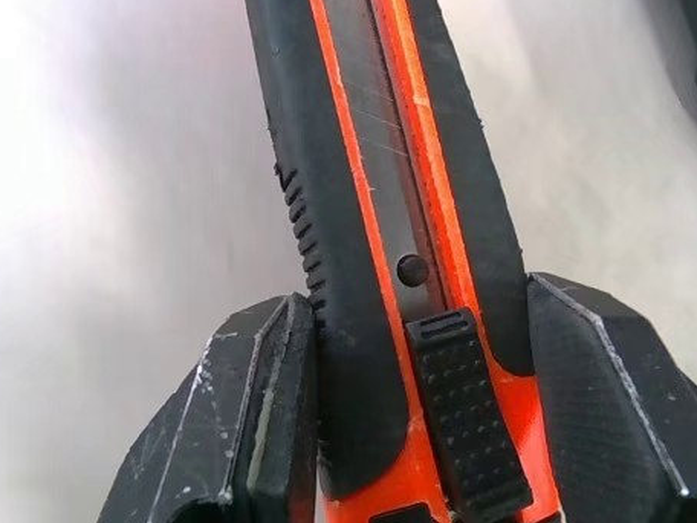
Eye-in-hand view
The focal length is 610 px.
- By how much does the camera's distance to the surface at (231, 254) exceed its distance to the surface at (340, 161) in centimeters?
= 3
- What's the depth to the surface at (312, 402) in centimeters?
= 8
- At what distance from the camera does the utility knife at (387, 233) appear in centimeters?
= 9
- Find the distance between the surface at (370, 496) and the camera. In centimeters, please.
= 8
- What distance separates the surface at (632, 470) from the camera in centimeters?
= 6
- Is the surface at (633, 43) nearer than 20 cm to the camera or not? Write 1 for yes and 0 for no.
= 1
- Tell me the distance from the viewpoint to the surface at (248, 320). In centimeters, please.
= 8
